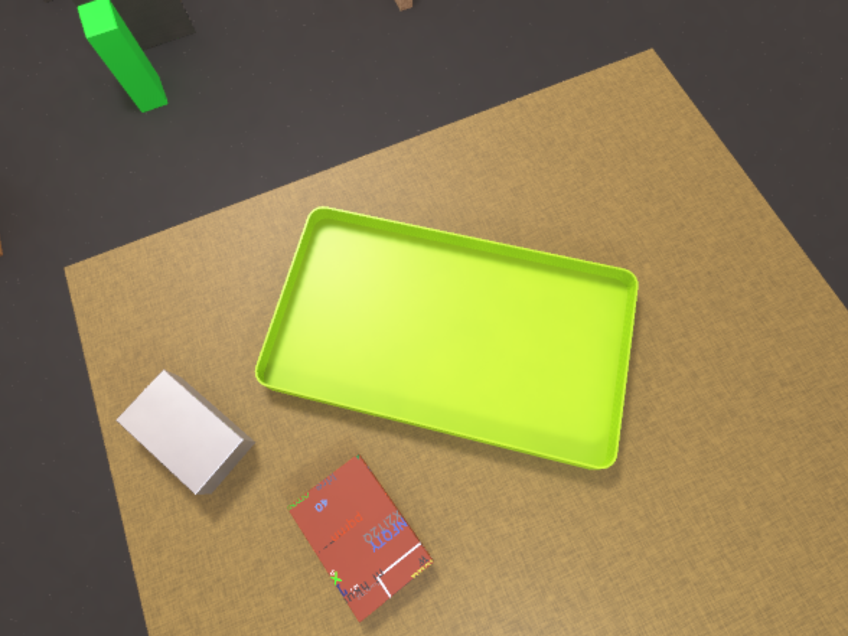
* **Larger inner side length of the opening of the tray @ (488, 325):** 36.5 cm
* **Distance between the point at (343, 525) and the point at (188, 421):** 18.2 cm
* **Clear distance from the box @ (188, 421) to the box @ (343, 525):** 7.2 cm
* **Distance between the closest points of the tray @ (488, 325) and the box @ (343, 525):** 4.2 cm
